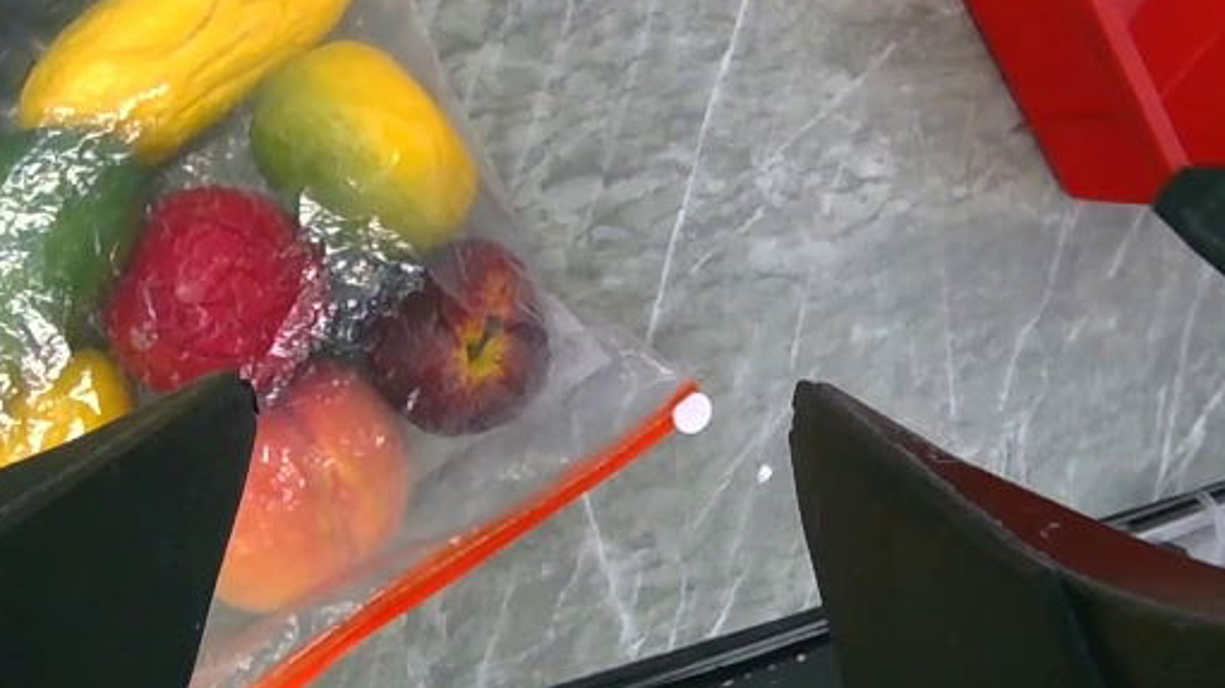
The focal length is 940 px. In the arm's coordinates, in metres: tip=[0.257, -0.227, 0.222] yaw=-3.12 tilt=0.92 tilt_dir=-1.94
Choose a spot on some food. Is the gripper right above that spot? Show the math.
Food: pixel (169, 51)
Spot straight below the gripper: (329, 319)
Gap right in the image ≈ -0.042 m
Gap up in the image ≈ 0.078 m
Image right, in the arm's axes = (cos(yaw), sin(yaw)) = (cos(-3.12), sin(-3.12)) = (-1.000, -0.022)
Image up, in the arm's axes = (-sin(yaw), cos(yaw)) = (0.022, -1.000)
Move = gap right · image right + gap up · image up = -0.042 · (-1.000, -0.022) + 0.078 · (0.022, -1.000) = (0.044, -0.077) m
New position = tip + move = (0.257, -0.227) + (0.044, -0.077) = (0.301, -0.304) m
Length of the move = √(0.044² + (-0.077)²) = 0.089 m
Lined up (within 0.02 m)? 0.089 ≥ 0.02, so no
